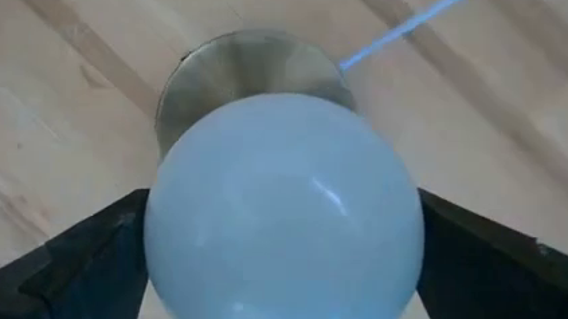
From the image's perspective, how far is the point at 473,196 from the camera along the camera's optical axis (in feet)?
0.77

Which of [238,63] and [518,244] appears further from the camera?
[238,63]

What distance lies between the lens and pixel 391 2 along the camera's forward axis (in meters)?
0.21

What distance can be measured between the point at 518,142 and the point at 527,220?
42 millimetres

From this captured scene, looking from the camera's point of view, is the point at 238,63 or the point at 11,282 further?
the point at 238,63

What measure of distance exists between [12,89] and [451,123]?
23.5 centimetres

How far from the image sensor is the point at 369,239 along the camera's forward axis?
0.277 feet

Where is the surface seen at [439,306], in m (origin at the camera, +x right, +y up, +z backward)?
(0.032, -0.031, -0.096)

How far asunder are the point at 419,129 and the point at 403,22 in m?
0.05

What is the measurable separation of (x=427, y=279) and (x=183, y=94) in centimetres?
15.1

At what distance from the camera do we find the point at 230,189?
0.270 ft

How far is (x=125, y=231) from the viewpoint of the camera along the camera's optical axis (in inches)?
3.21

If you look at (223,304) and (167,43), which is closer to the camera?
(223,304)

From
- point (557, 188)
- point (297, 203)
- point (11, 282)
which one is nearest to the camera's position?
point (11, 282)

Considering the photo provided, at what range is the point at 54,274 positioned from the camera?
2.42 inches

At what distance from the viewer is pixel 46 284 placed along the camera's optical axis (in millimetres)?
59

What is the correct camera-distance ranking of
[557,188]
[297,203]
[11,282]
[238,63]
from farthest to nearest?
[557,188], [238,63], [297,203], [11,282]

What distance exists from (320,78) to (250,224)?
139 millimetres

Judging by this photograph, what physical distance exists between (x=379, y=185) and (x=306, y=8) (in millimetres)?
151

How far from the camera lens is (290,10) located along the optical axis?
214 millimetres

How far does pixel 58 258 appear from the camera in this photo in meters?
0.07

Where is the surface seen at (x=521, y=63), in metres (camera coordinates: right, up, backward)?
(0.114, 0.047, -0.219)

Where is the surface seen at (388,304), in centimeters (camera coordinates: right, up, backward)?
(2.0, -2.8, -8.8)
